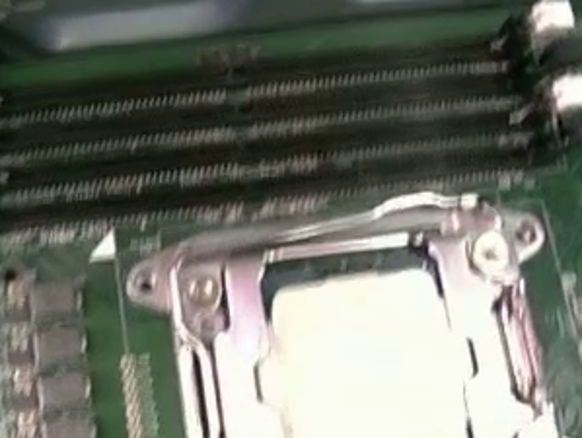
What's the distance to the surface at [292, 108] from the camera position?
~198 millimetres.
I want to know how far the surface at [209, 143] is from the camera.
~192 millimetres.
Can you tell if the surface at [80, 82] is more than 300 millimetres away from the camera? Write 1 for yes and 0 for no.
0
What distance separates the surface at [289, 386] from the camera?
~174 millimetres.
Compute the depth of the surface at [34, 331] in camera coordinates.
~171 millimetres.
